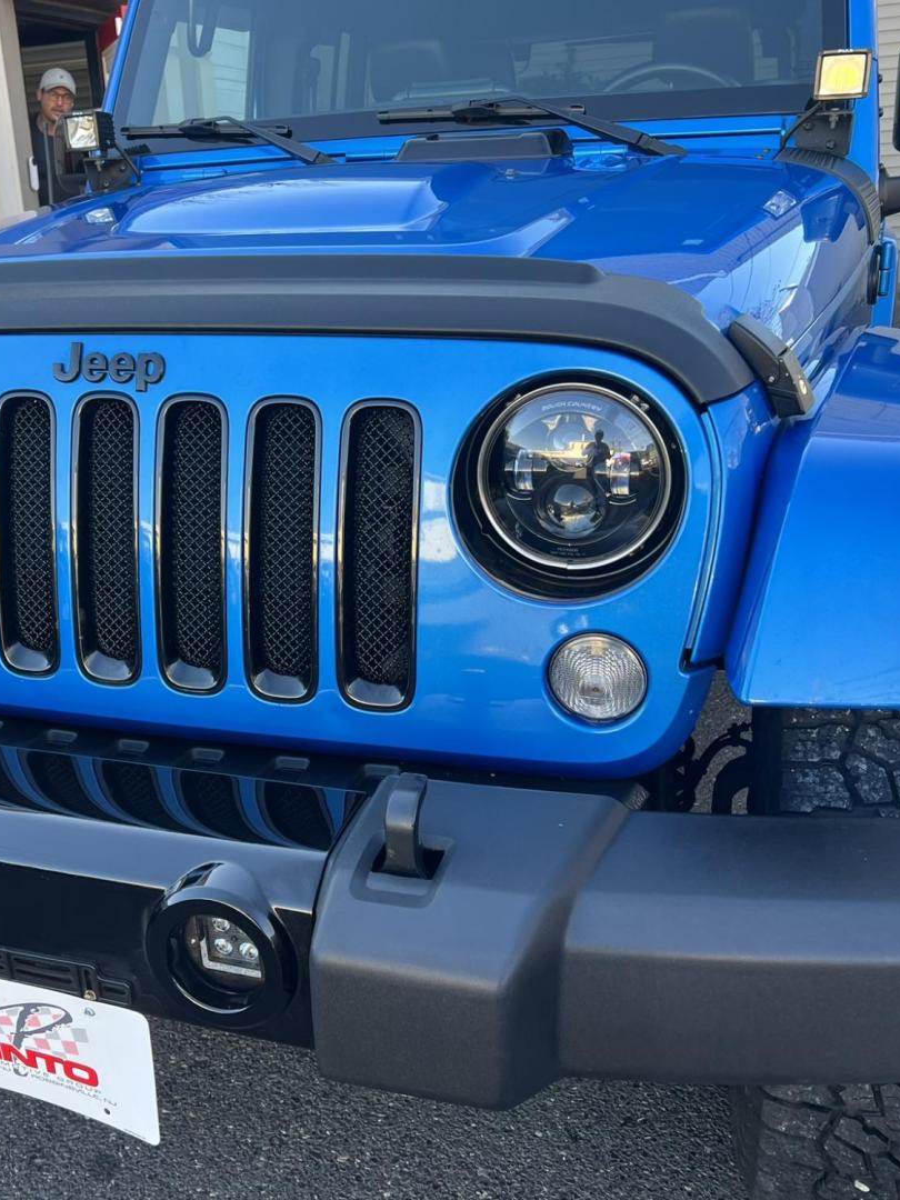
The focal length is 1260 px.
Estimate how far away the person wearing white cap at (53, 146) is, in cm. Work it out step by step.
Opposite edges: (48, 68), (61, 202)
Actual span: about 32.7 cm
Apparent span = sqrt((61 - 48)^2 + (202 - 68)^2) = 135 px
Distance = focal length * actual span / apparent span = 1260 * 32.7 / 135 = 305.2 cm
